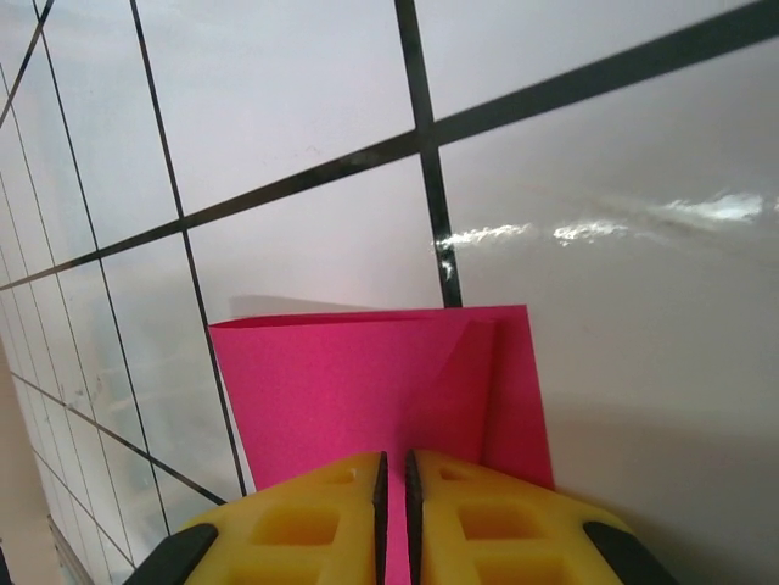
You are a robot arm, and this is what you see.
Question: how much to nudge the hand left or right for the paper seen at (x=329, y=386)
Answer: About 1.5 centimeters left.

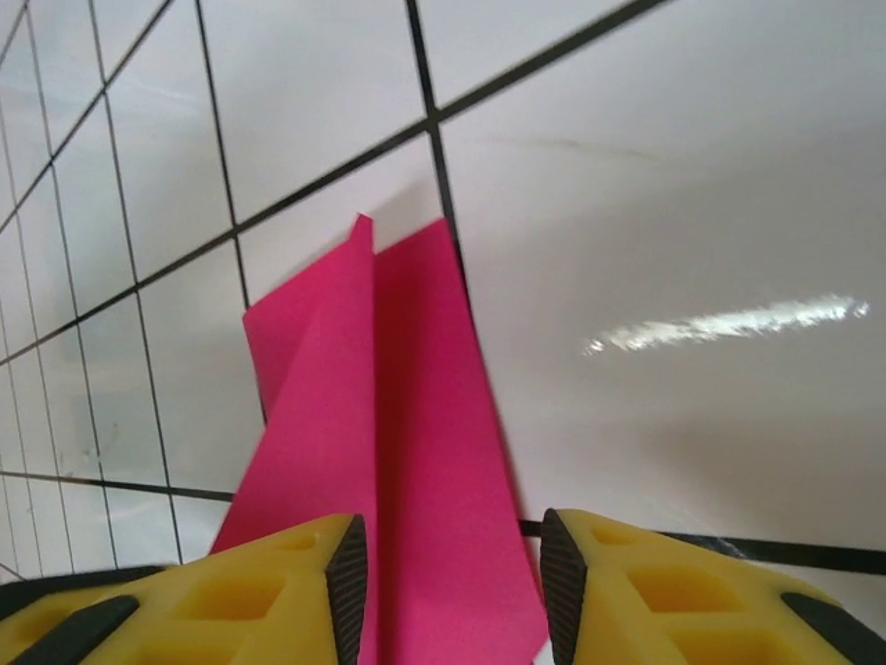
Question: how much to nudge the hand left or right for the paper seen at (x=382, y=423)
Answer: About 1.9 centimeters left.

